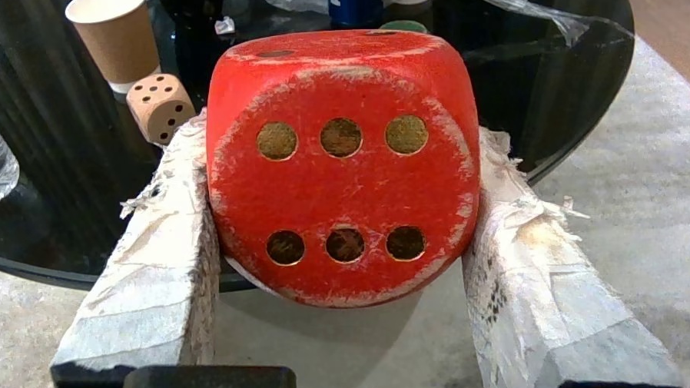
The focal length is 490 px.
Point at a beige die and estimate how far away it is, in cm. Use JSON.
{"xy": [160, 107], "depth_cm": 44.4}
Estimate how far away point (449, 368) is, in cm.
71.5
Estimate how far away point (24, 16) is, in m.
0.727
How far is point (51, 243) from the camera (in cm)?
40.0
